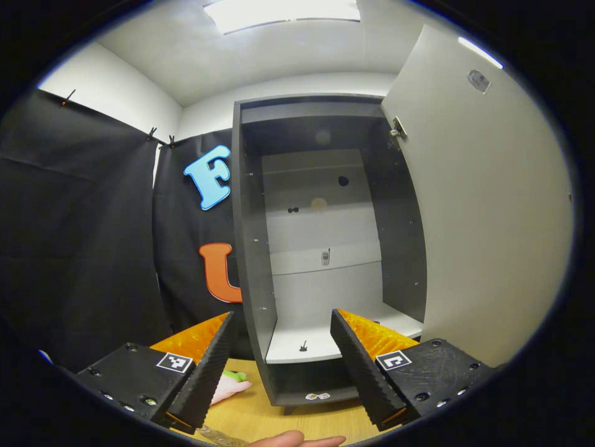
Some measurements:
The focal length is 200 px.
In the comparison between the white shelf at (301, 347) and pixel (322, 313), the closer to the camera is the white shelf at (301, 347).
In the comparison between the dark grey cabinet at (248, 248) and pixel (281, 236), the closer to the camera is the dark grey cabinet at (248, 248).
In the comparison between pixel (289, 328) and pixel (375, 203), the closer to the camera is pixel (289, 328).
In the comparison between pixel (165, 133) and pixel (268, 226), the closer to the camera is pixel (268, 226).
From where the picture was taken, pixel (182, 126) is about 138.2 centimetres away.
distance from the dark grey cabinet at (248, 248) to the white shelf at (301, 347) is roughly 25.4 centimetres
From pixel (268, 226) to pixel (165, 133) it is 148.0 centimetres.
